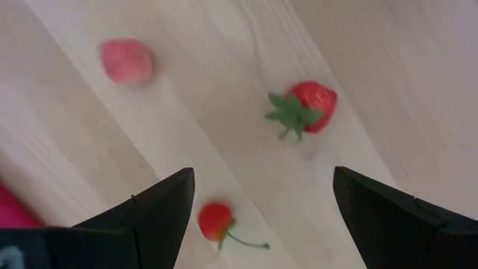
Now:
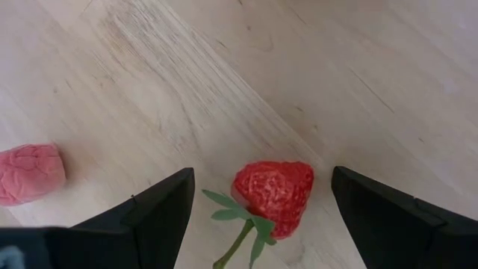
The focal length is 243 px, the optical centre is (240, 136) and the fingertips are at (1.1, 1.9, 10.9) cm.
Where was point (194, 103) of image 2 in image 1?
[262, 31]
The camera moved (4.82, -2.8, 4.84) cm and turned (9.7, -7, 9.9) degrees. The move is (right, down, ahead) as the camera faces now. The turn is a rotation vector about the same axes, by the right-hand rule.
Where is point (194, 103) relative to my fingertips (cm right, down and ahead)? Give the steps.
Match in image 1: (262, 31)
Lens distortion: small
Without the rotation = (262, 31) rotated by (-9.7, 7, -9.9) degrees = (276, 71)
Disparity in x = 276 − 194 = 82 px
Pixels from centre = 276 − 240 = 36 px
Depth = (focal length × move right − pixels from centre × move ahead) ÷ disparity = (243 × 4.82 − 36 × 4.84) ÷ 82 = (1171.26 − 174.24) ÷ 82 = 997.02 ÷ 82 = 12.2 cm
Right of the camera = (x − centre x) × depth ÷ focal length = (194 − 240) × 12.2 ÷ 243 = -2.3 cm
Down from the camera = (y − centre y) × depth ÷ focal length = (103 − 136) × 12.2 ÷ 243 = -1.7 cm
From the fingertips = (right, down, depth) − fingertips = (-2.3, -1.7, 12.2) − (1.1, 1.9, 10.9) = (-3.4, -3.6, 1.3) cm
Between the fingers? no
